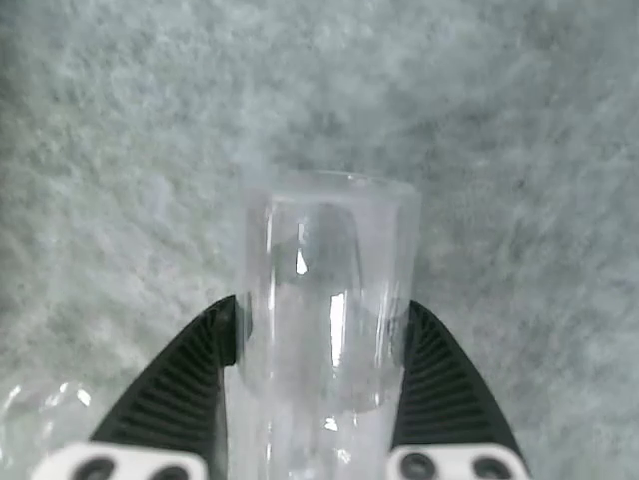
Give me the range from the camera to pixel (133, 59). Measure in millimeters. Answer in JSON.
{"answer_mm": 115}
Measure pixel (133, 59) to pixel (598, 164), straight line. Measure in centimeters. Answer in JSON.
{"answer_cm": 12.6}
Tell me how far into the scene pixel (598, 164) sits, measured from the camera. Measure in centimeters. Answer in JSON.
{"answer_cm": 12.2}
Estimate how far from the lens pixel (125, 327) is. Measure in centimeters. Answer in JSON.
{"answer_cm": 13.5}
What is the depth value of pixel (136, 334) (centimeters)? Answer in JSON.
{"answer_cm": 13.6}
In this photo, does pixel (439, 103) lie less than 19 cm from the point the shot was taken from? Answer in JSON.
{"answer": true}
